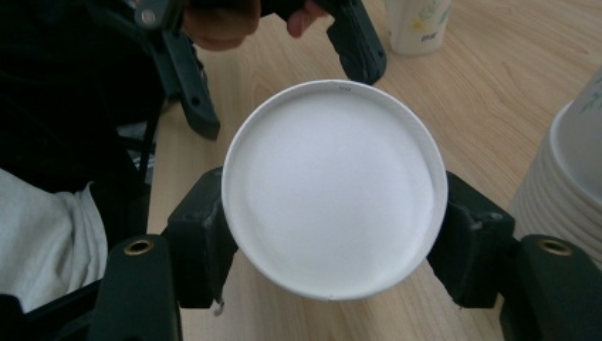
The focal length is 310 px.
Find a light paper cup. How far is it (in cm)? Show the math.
Pixel: (335, 181)
Edges: (255, 110), (414, 269)
Span in the image = √((414 − 255)² + (269 − 110)²) = 225 px
Actual span ≈ 5.3 cm
Depth = focal length × actual span / span in the image = 310 × 5.3 / 225 = 7.3 cm
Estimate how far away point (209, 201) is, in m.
0.08
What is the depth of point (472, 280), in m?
0.07
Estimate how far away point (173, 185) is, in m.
0.29
